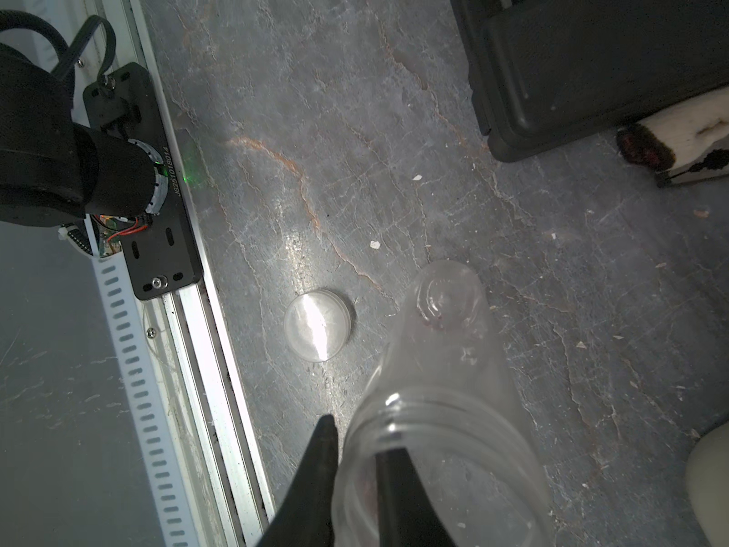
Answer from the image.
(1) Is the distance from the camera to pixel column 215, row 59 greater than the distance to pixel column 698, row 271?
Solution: yes
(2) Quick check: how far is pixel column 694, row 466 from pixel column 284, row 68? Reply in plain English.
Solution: It's about 40.8 cm.
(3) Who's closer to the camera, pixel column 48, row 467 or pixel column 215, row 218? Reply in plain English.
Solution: The closer one is pixel column 215, row 218.
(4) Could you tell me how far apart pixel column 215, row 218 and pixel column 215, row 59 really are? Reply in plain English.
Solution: It's about 13.1 cm.
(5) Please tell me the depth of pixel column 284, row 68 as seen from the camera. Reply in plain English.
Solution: Roughly 25.5 cm.
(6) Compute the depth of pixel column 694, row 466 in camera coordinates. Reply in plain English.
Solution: Approximately 21.5 cm.
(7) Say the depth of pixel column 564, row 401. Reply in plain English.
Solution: 23.5 cm.
